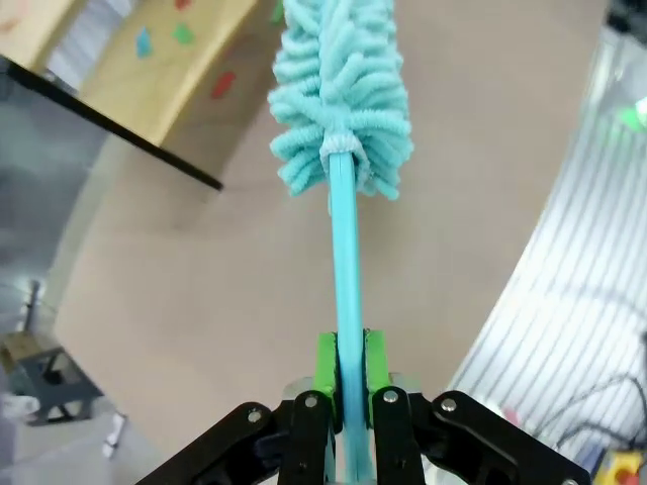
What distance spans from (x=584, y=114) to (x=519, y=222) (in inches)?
13.94

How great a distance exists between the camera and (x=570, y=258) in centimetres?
53.3

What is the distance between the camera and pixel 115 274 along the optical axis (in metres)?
0.522

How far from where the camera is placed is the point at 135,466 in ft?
4.641

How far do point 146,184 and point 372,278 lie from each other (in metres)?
0.377

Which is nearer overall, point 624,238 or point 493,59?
point 493,59

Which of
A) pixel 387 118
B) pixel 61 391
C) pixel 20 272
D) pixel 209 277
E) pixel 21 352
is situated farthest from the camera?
pixel 20 272

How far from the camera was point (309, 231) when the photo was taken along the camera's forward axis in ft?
1.542

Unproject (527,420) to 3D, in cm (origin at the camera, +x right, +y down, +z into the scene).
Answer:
(33.5, 29.0, 51.2)

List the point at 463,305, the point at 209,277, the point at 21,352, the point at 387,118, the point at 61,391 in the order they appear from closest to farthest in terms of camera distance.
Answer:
the point at 387,118, the point at 463,305, the point at 209,277, the point at 61,391, the point at 21,352

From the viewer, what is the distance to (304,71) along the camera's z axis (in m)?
0.141

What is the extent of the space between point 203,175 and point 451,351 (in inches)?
14.90

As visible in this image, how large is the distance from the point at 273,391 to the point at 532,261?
452 millimetres

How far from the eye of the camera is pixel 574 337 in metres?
0.515

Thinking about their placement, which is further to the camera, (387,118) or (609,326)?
(609,326)

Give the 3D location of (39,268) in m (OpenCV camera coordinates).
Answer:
(-1.665, 0.110, 1.649)

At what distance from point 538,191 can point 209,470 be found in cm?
47.5

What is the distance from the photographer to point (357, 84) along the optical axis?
133mm

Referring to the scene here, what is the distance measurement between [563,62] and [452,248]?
1.149 ft

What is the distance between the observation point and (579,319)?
1.697 feet

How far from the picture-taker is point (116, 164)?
5.160ft

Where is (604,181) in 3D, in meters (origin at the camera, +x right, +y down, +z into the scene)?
(0.502, -0.124, 0.531)

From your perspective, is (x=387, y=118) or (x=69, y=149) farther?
(x=69, y=149)
